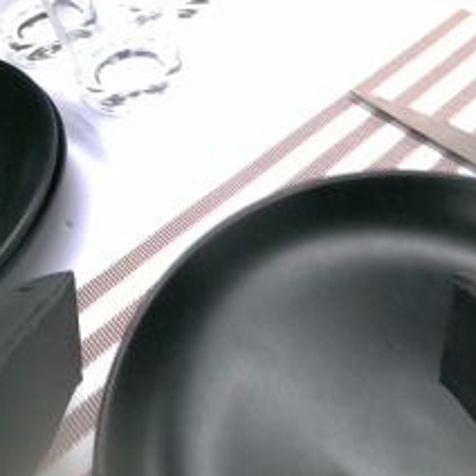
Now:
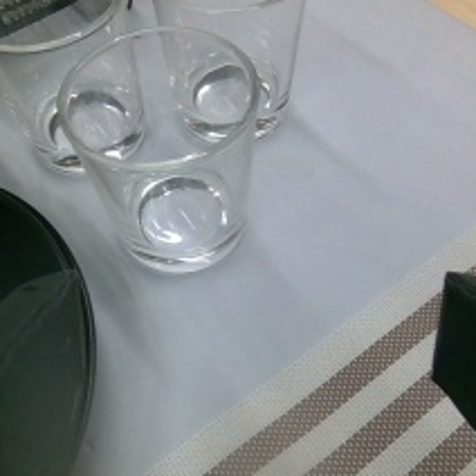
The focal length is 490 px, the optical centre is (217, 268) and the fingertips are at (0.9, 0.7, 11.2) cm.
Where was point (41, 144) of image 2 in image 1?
[13, 41]
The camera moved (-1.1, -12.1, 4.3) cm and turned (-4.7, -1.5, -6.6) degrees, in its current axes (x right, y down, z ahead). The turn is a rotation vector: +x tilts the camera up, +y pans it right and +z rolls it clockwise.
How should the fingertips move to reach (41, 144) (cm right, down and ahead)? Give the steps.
Match in image 1: (13, 41)
Lens distortion: small
Corrected for the turn = (13, 41) rotated by (4.7, 1.5, 6.6) degrees = (50, -30)
Shift in y = -30 - 144 = -174 px
Pixels from centre = -30 - 268 = -298 px
Depth = (focal length · move down - pixels from centre · move ahead) / shift = (490 · (-12.1) - (-298) · 4.3) / (-174) = (-5929 - (-1281.4)) / (-174) = -4647.6 / (-174) = 26.7 cm
Right of the camera = (x - centre x) · depth / focal length = (41 - 217) · 26.7 / 490 = -9.6 cm
Down from the camera = (y - centre y) · depth / focal length = (144 - 268) · 26.7 / 490 = -6.8 cm
Offset = (right, down, depth) - fingertips = (-9.6, -6.8, 26.7) - (0.9, 0.7, 11.2) = (-10.5, -7.5, 15.5) cm
If I closed now, would that point be between the fingertips? no
